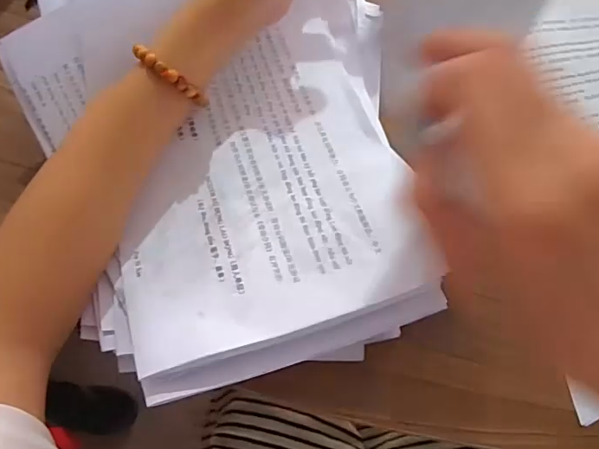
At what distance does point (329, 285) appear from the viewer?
0.242m

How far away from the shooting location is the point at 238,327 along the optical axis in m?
0.233

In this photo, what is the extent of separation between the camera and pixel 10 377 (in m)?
0.201

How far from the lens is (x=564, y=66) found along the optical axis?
34.6 centimetres

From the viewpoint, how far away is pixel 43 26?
25.4cm

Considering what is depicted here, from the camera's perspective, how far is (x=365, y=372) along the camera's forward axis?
0.918ft

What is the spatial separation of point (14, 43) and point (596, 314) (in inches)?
11.41

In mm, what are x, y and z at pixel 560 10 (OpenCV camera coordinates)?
(207, -169, 364)

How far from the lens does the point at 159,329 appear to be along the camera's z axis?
0.235 metres

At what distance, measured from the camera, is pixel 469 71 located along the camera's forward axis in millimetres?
140

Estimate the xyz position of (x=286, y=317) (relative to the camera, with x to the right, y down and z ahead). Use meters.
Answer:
(-0.006, 0.041, 0.235)

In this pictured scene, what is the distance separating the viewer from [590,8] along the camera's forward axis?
370 mm

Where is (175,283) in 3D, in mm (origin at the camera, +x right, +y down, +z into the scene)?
(-59, 28, 250)
